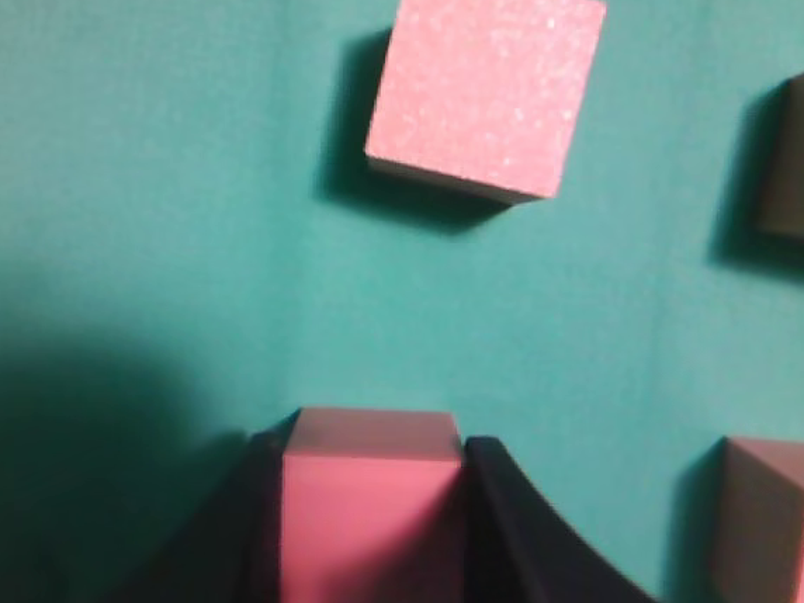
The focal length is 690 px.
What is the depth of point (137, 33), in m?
0.13
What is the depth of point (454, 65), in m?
0.10
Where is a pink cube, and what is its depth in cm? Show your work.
Pixel: (371, 532)
Edges: (283, 519), (462, 523)
Apparent size = √((462 - 283)² + (523 - 519)²) = 179 px
Actual size ≈ 2.8 cm
Depth = focal length × actual size / apparent size = 690 × 2.8 / 179 = 10.8 cm
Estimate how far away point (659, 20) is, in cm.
13.1
